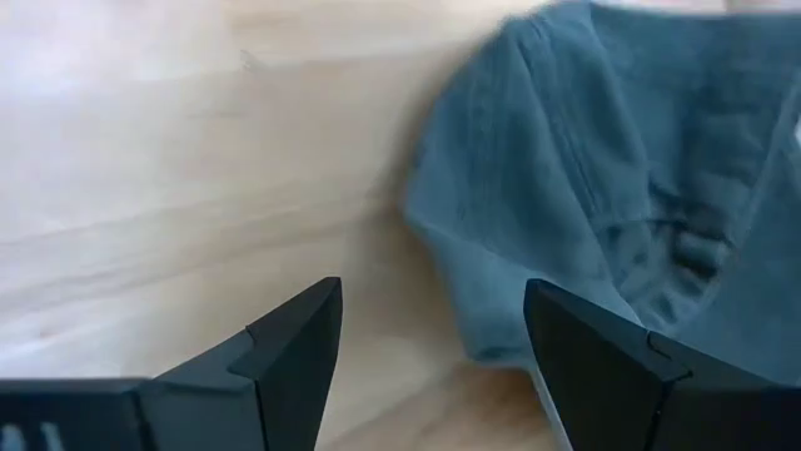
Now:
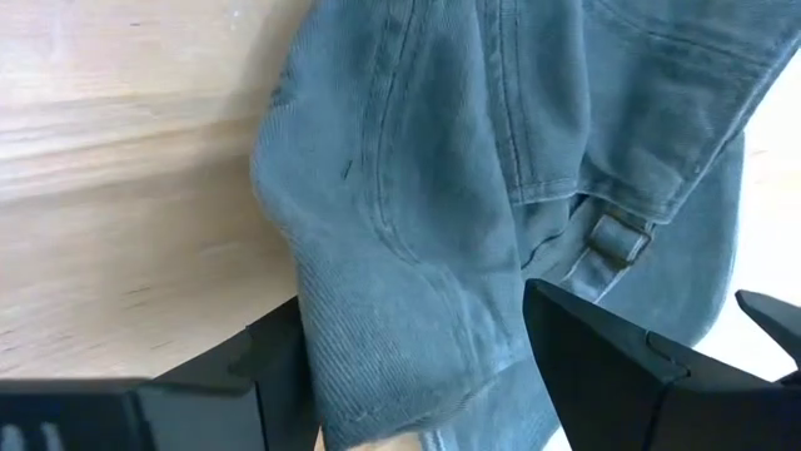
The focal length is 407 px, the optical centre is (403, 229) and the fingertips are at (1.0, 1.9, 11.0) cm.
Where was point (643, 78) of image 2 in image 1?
[692, 117]
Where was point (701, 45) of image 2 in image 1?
[731, 83]
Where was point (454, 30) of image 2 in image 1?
[525, 109]
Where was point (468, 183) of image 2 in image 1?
[552, 214]
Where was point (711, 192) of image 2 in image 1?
[786, 198]
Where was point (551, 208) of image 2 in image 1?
[632, 232]
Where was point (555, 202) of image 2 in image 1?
[632, 225]
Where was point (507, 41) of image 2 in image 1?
[563, 108]
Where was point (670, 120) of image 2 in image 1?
[722, 144]
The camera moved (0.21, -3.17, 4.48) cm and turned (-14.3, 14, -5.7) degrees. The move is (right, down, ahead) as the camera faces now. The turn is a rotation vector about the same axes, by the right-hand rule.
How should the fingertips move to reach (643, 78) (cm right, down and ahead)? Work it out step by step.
Same point in image 1: (692, 117)
Lens distortion: small
Corrected for the turn = (692, 117) rotated by (14.3, -14, 5.7) degrees = (594, 46)
Parallax in x = 594 - 643 = -49 px
Pixels from centre = 594 - 403 = 191 px
Depth = (focal length * move right - pixels from centre * move ahead) / parallax = (407 * 0.21 - 191 * 4.48) / (-49) = (85.47 - 855.68) / (-49) = -770.21 / (-49) = 15.7 cm
Right of the camera: about 9.4 cm
Down from the camera: about -5.9 cm
From the fingertips = (right, down, depth) - fingertips = (9.4, -5.9, 15.7) - (1.0, 1.9, 11.0) = (8.4, -7.8, 4.7) cm
Is that point where the fingertips would close? no
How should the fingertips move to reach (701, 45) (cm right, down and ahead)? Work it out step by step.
Same point in image 1: (731, 83)
Lens distortion: small
Corrected for the turn = (731, 83) rotated by (14.3, -14, 5.7) degrees = (633, 18)
Parallax in x = 633 - 701 = -68 px
Pixels from centre = 633 - 403 = 230 px
Depth = (focal length * move right - pixels from centre * move ahead) / parallax = (407 * 0.21 - 230 * 4.48) / (-68) = (85.47 - 1030.4) / (-68) = -944.93 / (-68) = 13.9 cm
Right of the camera: about 10.4 cm
Down from the camera: about -6.4 cm
From the fingertips = (right, down, depth) - fingertips = (10.4, -6.4, 13.9) - (1.0, 1.9, 11.0) = (9.4, -8.3, 2.9) cm
Is that point where the fingertips would close? no
